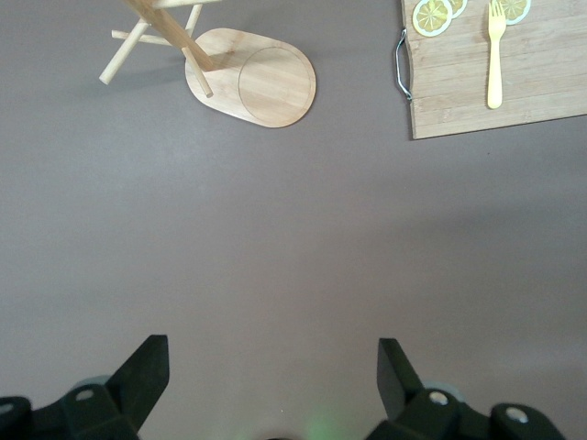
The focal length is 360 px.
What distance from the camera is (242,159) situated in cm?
61.6

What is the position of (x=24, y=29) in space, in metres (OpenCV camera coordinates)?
(-0.447, -0.319, 0.581)

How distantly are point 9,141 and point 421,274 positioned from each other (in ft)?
2.513

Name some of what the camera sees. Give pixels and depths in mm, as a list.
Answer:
- table [272, 348]: 679 mm

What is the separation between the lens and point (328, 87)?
0.593 meters

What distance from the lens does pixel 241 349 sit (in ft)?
2.232

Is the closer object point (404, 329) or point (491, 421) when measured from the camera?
point (491, 421)

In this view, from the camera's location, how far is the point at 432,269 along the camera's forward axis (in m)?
0.647

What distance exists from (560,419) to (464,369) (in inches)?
8.76

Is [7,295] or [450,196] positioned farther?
[7,295]

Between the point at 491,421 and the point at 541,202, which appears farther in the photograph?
the point at 541,202

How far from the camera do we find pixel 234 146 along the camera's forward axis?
2.009 ft

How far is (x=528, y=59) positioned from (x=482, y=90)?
0.275 feet

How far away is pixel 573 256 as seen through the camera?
639mm

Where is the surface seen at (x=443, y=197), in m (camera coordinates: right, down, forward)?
(0.259, -0.046, 0.623)

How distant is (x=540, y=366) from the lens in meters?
0.678

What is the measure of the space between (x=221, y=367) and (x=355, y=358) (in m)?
0.259

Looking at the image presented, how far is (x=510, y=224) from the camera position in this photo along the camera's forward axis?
63.0 cm
